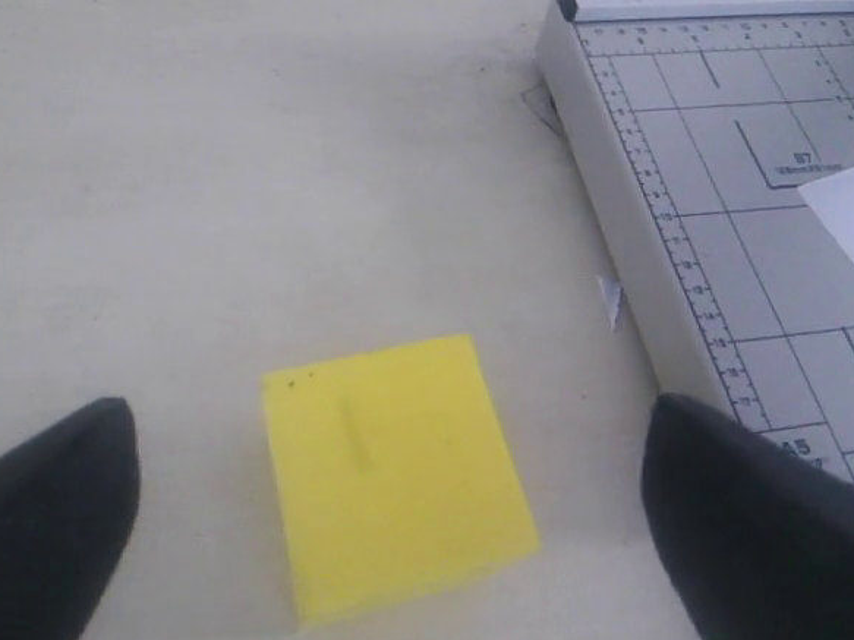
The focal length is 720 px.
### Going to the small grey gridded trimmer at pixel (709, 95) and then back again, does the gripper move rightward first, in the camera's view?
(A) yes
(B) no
(A)

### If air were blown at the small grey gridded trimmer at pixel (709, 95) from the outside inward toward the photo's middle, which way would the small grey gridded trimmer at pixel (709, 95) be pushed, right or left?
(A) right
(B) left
(B)

